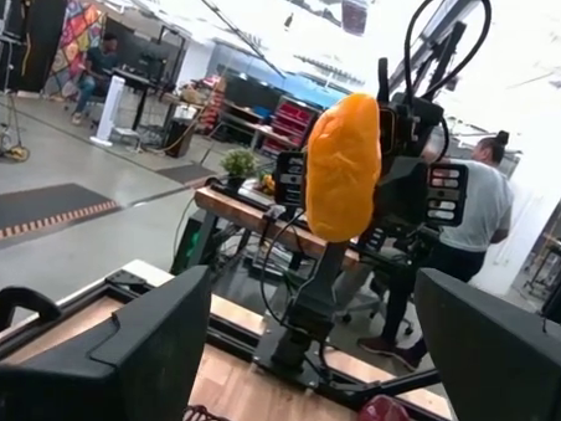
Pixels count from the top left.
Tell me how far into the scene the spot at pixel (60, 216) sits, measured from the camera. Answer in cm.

305.4 centimeters

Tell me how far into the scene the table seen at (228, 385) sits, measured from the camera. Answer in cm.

64.4 centimeters

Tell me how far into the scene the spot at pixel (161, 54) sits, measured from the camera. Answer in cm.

548.3 centimeters

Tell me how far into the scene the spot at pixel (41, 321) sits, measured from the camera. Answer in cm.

60.8 centimeters

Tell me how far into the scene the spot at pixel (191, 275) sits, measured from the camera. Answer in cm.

9.7 centimeters

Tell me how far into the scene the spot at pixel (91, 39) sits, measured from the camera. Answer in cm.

547.3 centimeters

